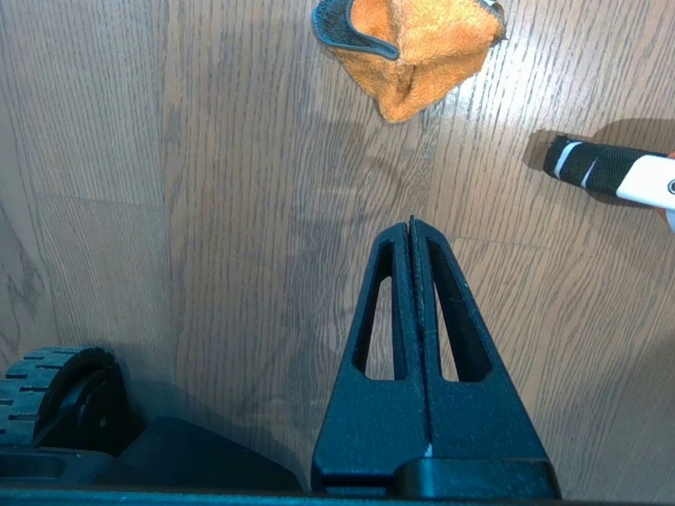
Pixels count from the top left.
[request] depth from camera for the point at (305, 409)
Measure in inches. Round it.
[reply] approximately 21 inches
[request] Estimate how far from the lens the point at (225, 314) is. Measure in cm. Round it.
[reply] approximately 49 centimeters
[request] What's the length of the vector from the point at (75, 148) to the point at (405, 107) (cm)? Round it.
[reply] approximately 31 centimeters
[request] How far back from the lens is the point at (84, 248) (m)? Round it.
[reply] approximately 0.48 meters
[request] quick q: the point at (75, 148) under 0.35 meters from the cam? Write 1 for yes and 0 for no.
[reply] 0
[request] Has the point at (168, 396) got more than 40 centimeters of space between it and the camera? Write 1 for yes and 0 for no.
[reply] 1
